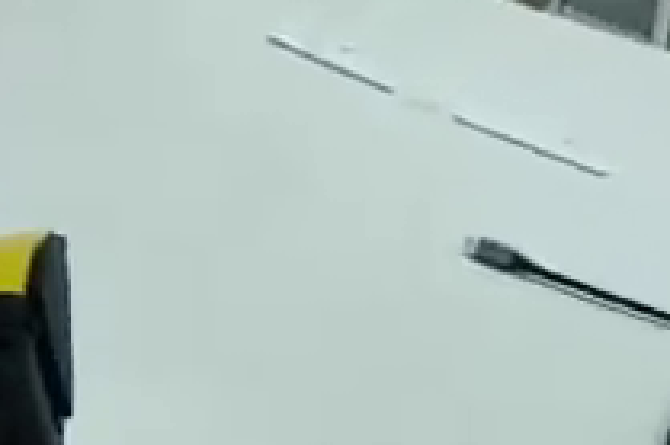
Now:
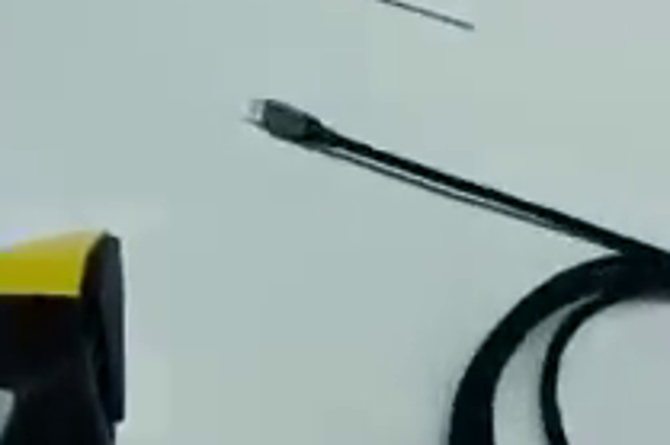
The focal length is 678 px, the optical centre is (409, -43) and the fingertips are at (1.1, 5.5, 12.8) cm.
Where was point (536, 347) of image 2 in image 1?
out of view
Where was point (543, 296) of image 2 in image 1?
out of view
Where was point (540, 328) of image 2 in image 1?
out of view
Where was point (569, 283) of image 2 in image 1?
out of view
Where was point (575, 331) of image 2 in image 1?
out of view
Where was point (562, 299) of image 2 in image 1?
out of view
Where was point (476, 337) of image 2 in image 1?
[664, 430]
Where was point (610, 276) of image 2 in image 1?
out of view
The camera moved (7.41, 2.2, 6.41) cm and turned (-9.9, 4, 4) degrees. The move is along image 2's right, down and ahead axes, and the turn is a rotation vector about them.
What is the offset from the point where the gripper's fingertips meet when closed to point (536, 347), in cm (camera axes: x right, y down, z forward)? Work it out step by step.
In image 1: out of view, so can't triangulate
Depth ≈ 16.2 cm
Right of the camera ≈ 3.5 cm
Down from the camera ≈ 10.8 cm
Offset = (right, down, depth) − fingertips = (3.5, 10.8, 16.2) − (1.1, 5.5, 12.8) = (2.4, 5.3, 3.4) cm
Between the fingers? no
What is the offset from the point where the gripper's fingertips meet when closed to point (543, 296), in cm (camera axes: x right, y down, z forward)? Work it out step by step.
In image 1: out of view, so can't triangulate
Depth ≈ 17.7 cm
Right of the camera ≈ 3.9 cm
Down from the camera ≈ 9.9 cm
Offset = (right, down, depth) − fingertips = (3.9, 9.9, 17.7) − (1.1, 5.5, 12.8) = (2.8, 4.4, 4.9) cm
Between the fingers? no
